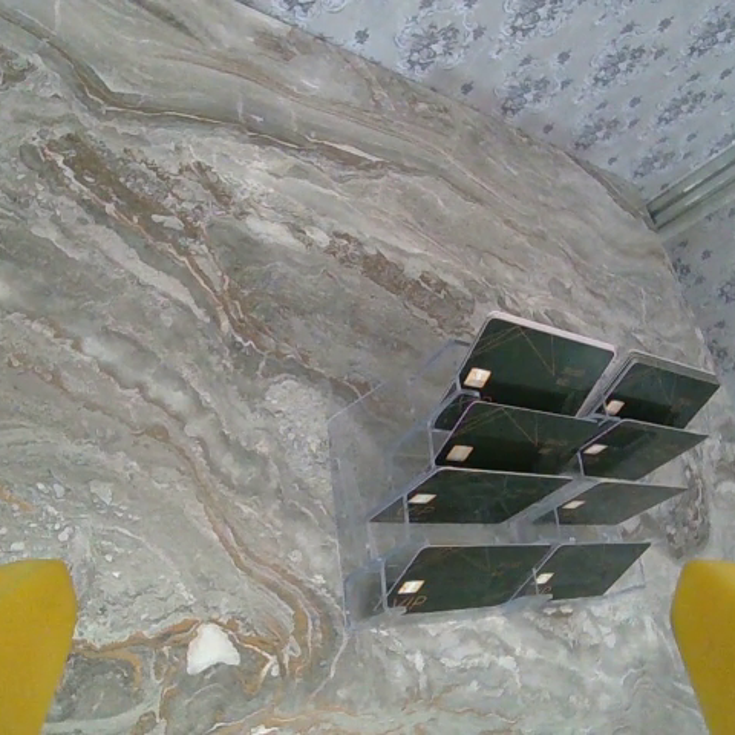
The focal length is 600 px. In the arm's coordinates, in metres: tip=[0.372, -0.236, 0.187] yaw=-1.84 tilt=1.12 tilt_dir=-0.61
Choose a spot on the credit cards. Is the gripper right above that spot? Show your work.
Credit cards: at (525, 460)
Where the gripper would land: (98, 676)
Error right in the image ≈ 0.157 m
Error up in the image ≈ 0.097 m
Image right, in the arm's axes = (cos(yaw), sin(yaw)) = (cos(-1.84), sin(-1.84)) = (-0.266, -0.964)
Image up, in the arm's axes = (-sin(yaw), cos(yaw)) = (0.964, -0.266)
Move = error right × image right + error up × image up = 0.157 × (-0.266, -0.964) + 0.097 × (0.964, -0.266) = (0.052, -0.177) m
Goal = tip + move = (0.372, -0.236) + (0.052, -0.177) = (0.424, -0.413) m
Distance to move = √(0.052² + (-0.177)²) = 0.184 m
Lined up (within 0.02 m)? 0.184 ≥ 0.02, so no
